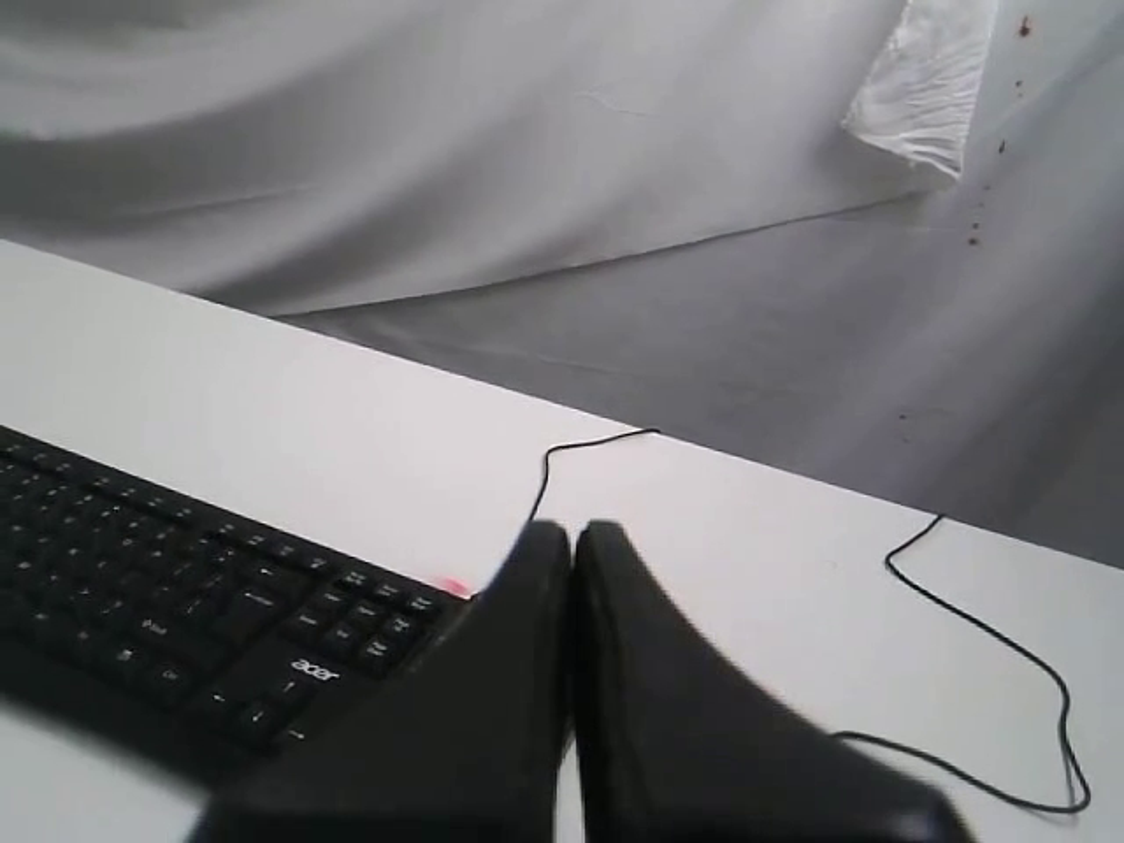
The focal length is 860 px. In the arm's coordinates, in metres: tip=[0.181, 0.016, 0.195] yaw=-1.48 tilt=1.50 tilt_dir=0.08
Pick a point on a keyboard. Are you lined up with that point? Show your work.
Keyboard: pixel (185, 631)
Going straight down, the gripper lands: below the picture
Offset right in the picture ≈ -0.138 m
Offset up in the picture ≈ 0.216 m
Picture right, in the arm's axes = (cos(yaw), sin(yaw)) = (cos(-1.48), sin(-1.48)) = (0.091, -0.996)
Picture up, in the arm's axes = (-sin(yaw), cos(yaw)) = (0.996, 0.091)
Move = offset right × picture right + offset up × picture up = -0.138 × (0.091, -0.996) + 0.216 × (0.996, 0.091) = (0.203, 0.157) m
Target = tip + move = (0.181, 0.016) + (0.203, 0.157) = (0.384, 0.173) m
Length of the move = √(0.203² + 0.157²) = 0.257 m
Lined up (within 0.02 m)? 0.257 ≥ 0.02, so no
